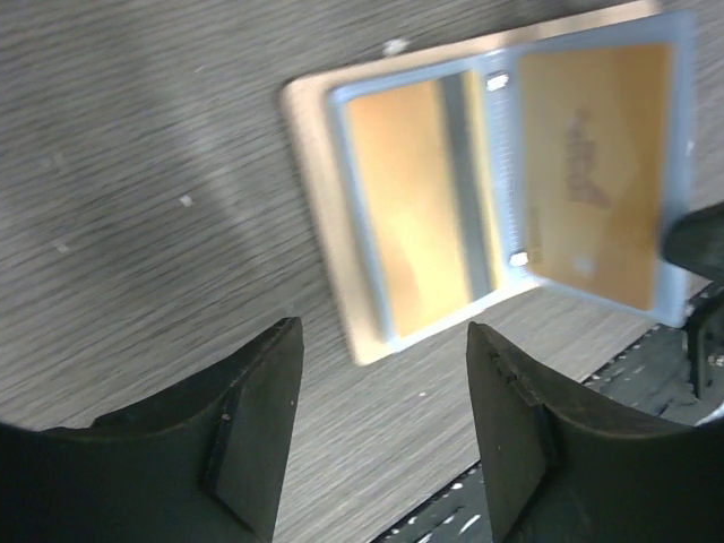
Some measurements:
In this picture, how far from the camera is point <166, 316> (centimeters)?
15.4
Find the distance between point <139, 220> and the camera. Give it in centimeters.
14.3
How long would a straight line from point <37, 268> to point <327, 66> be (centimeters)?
10.1
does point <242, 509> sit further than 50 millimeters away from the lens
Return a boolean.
True
